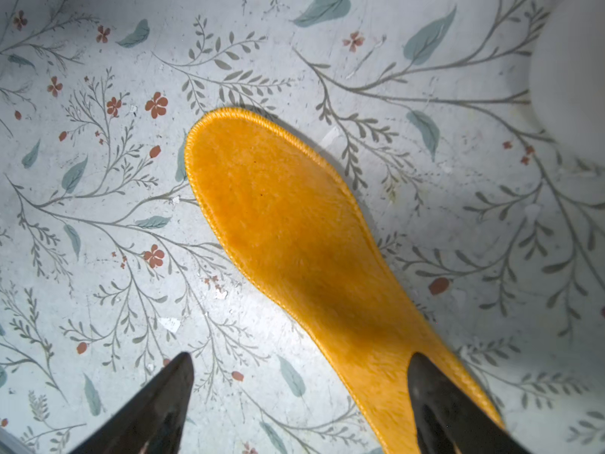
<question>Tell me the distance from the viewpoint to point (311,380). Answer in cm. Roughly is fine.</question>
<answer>15 cm</answer>
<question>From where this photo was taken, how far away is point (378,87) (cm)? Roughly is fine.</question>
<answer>14 cm</answer>
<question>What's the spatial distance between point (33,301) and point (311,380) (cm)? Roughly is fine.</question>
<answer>22 cm</answer>
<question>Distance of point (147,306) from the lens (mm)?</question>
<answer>178 mm</answer>
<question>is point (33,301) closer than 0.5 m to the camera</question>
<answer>yes</answer>
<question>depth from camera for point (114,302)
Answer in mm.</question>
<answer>184 mm</answer>
